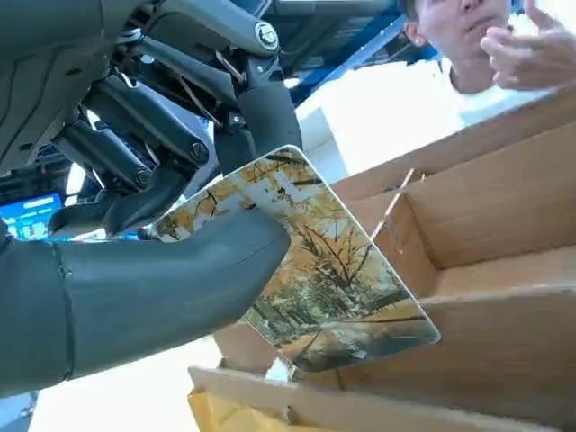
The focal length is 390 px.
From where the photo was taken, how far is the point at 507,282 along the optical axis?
6.81 inches

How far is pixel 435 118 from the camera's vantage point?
1.626ft

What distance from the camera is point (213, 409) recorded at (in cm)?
20.4

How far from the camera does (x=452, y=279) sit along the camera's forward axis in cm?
20.2

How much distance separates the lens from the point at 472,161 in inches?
7.40

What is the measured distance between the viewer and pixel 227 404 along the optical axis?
189 millimetres

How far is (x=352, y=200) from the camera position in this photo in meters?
0.278
